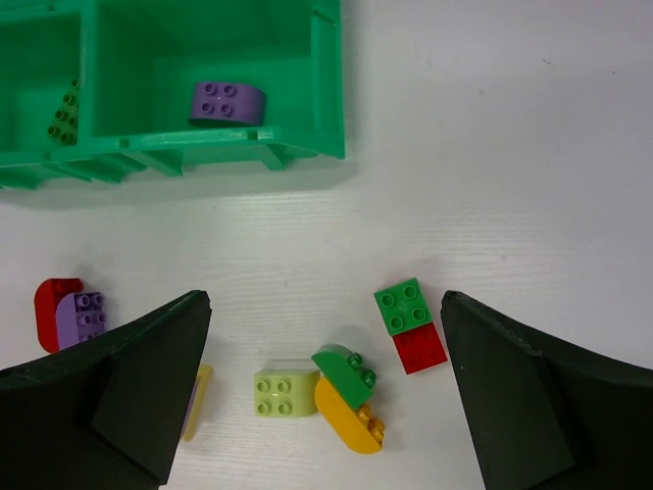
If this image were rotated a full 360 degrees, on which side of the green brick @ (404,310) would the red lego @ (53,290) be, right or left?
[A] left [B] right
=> [A] left
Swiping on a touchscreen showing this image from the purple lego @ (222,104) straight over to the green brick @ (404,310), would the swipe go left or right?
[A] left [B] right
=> [B] right
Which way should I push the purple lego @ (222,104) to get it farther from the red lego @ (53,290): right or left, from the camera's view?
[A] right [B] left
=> [A] right
